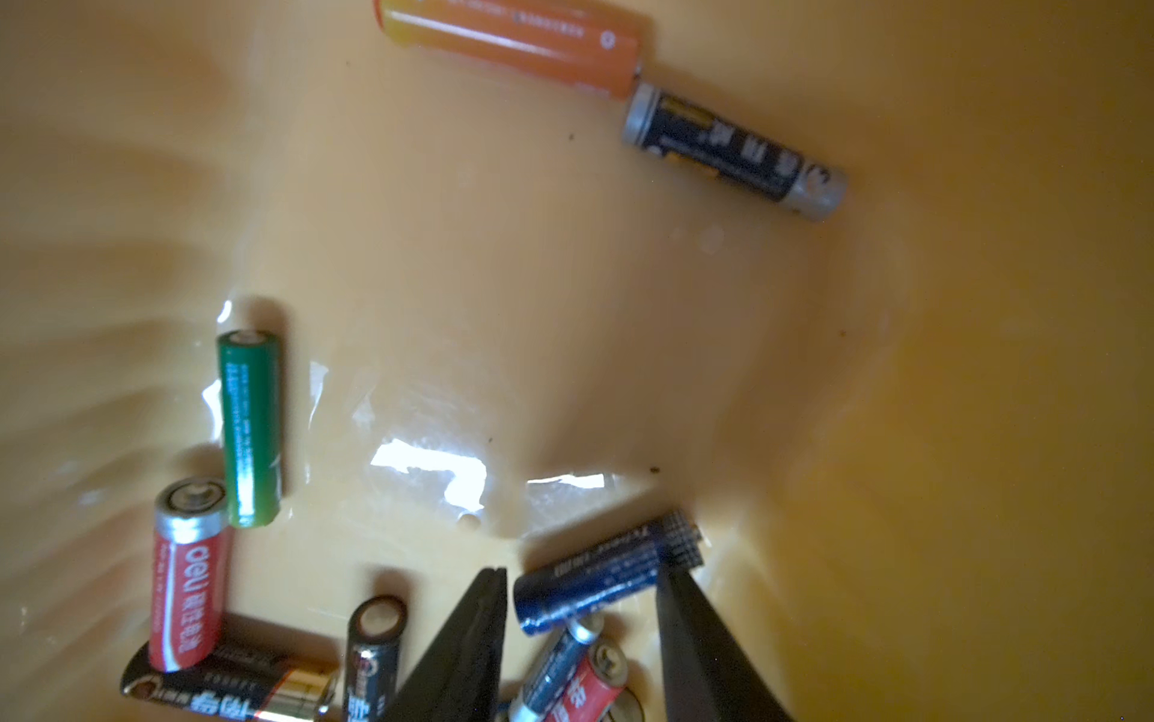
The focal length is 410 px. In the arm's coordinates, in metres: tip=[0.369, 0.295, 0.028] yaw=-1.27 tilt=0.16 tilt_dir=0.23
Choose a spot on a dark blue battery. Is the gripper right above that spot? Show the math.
Dark blue battery: at (606, 573)
Spot straight below the gripper: (577, 577)
Gap right in the image ≈ 0.007 m
Gap up in the image ≈ 0.001 m
Image right, in the arm's axes = (cos(yaw), sin(yaw)) = (cos(-1.27), sin(-1.27)) = (0.296, -0.955)
Image up, in the arm's axes = (-sin(yaw), cos(yaw)) = (0.955, 0.296)
Move = gap right × image right + gap up × image up = 0.007 × (0.296, -0.955) + 0.001 × (0.955, 0.296) = (0.003, -0.006) m
Goal = tip + move = (0.369, 0.295) + (0.003, -0.006) = (0.372, 0.289) m
Distance to move = √(0.003² + (-0.006)²) = 0.007 m
Lined up (within 0.02 m)? 0.007 < 0.02, so yes
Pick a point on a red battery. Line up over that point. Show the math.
Red battery: at (190, 558)
Spot straight below the gripper: (577, 577)
Gap right in the image ≈ -0.088 m
Gap up in the image ≈ 0.009 m
Image right, in the arm's axes = (cos(yaw), sin(yaw)) = (cos(-1.27), sin(-1.27)) = (0.296, -0.955)
Image up, in the arm's axes = (-sin(yaw), cos(yaw)) = (0.955, 0.296)
Move = gap right × image right + gap up × image up = -0.088 × (0.296, -0.955) + 0.009 × (0.955, 0.296) = (-0.017, 0.087) m
Goal = tip + move = (0.369, 0.295) + (-0.017, 0.087) = (0.352, 0.382) m
Distance to move = √((-0.017)² + 0.087²) = 0.089 m
Lined up before moving (within 0.02 m)? 0.089 ≥ 0.02, so no
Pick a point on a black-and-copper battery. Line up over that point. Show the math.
Black-and-copper battery: at (378, 620)
Spot straight below the gripper: (577, 577)
Gap right in the image ≈ -0.052 m
Gap up in the image ≈ -0.015 m
Image right, in the arm's axes = (cos(yaw), sin(yaw)) = (cos(-1.27), sin(-1.27)) = (0.296, -0.955)
Image up, in the arm's axes = (-sin(yaw), cos(yaw)) = (0.955, 0.296)
Move = gap right × image right + gap up × image up = -0.052 × (0.296, -0.955) + (-0.015) × (0.955, 0.296) = (-0.030, 0.045) m
Goal = tip + move = (0.369, 0.295) + (-0.030, 0.045) = (0.339, 0.340) m
Distance to move = √((-0.030)² + 0.045²) = 0.054 m
Lined up before moving (within 0.02 m)? 0.054 ≥ 0.02, so no
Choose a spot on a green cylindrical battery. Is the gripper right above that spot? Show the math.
Green cylindrical battery: at (250, 349)
Spot straight below the gripper: (577, 577)
Gap right in the image ≈ -0.066 m
Gap up in the image ≈ 0.054 m
Image right, in the arm's axes = (cos(yaw), sin(yaw)) = (cos(-1.27), sin(-1.27)) = (0.296, -0.955)
Image up, in the arm's axes = (-sin(yaw), cos(yaw)) = (0.955, 0.296)
Move = gap right × image right + gap up × image up = -0.066 × (0.296, -0.955) + 0.054 × (0.955, 0.296) = (0.032, 0.079) m
Goal = tip + move = (0.369, 0.295) + (0.032, 0.079) = (0.401, 0.374) m
Distance to move = √(0.032² + 0.079²) = 0.085 m
Lined up (within 0.02 m)? 0.085 ≥ 0.02, so no
